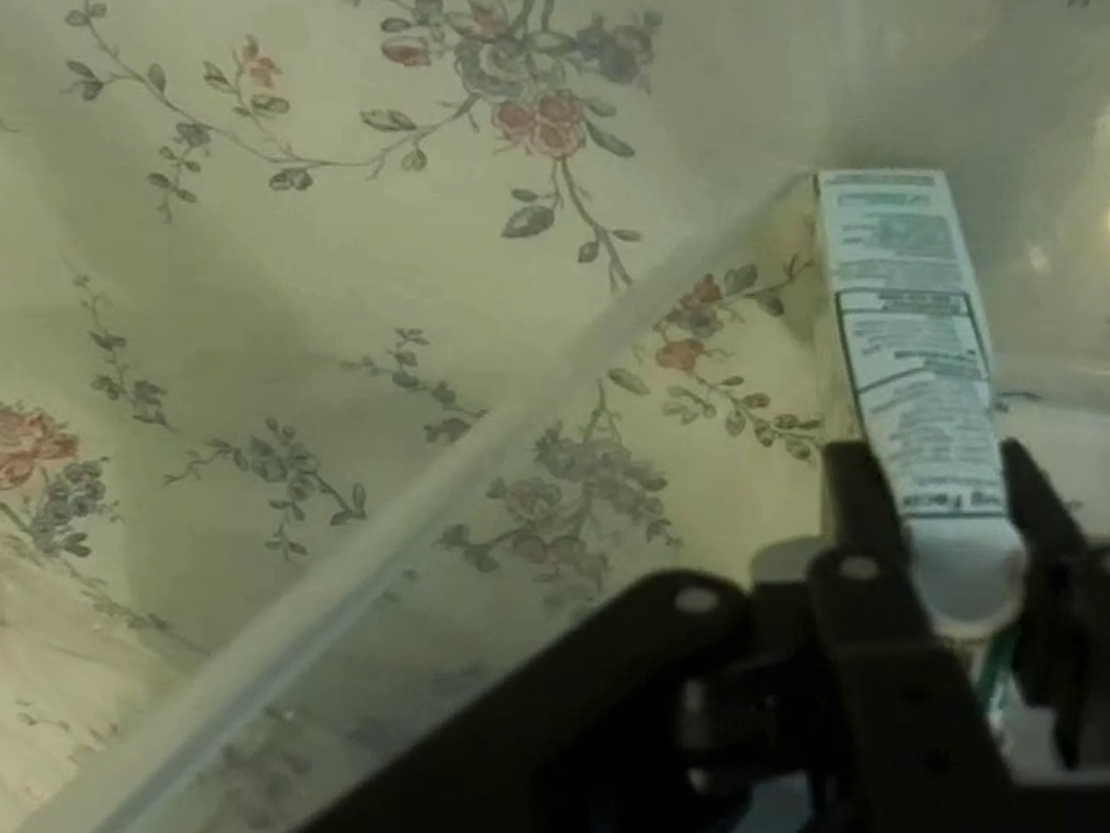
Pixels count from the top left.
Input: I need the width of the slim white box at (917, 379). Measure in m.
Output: 0.019 m.
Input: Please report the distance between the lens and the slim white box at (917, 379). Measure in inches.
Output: 6.3 in.
